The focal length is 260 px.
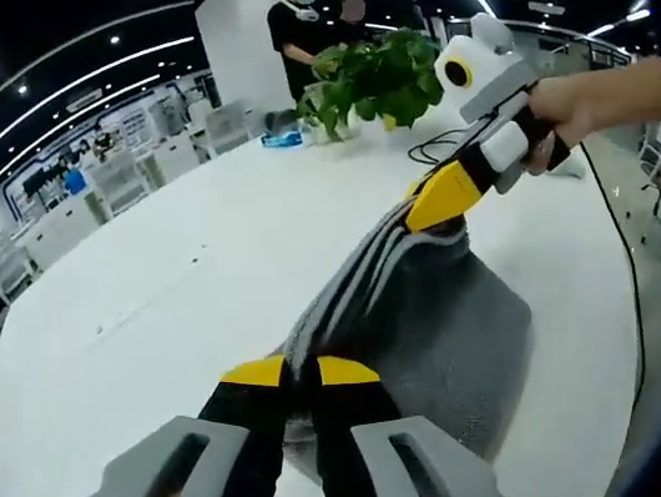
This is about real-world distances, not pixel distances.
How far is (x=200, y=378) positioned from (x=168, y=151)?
255.6 centimetres

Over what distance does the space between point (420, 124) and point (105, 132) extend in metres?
6.168

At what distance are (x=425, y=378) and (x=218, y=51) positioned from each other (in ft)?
13.205

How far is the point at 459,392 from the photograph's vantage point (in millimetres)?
163

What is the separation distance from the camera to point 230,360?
0.229 meters

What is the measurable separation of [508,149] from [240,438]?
0.179 m

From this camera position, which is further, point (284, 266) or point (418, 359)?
point (284, 266)

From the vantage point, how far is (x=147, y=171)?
1996 mm

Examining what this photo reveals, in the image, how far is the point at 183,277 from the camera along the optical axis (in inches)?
13.65

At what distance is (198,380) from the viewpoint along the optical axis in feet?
0.697

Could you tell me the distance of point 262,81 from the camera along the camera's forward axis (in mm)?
2542

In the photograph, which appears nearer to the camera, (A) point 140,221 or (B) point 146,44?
(A) point 140,221

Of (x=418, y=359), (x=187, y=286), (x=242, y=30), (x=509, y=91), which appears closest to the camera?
(x=509, y=91)

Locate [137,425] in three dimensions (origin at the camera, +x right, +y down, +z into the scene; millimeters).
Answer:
(-186, 181, 166)

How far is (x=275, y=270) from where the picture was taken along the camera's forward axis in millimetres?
327

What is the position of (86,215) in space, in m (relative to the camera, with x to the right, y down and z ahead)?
(-2.168, -0.268, 1.600)

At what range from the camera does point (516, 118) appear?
121 millimetres

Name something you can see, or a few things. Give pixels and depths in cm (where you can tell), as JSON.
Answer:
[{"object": "black cable", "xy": [423, 159]}, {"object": "grey towel", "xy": [432, 307]}, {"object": "potted green plant", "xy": [377, 76], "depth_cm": 48.5}, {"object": "white table", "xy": [196, 257], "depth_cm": 38.3}]
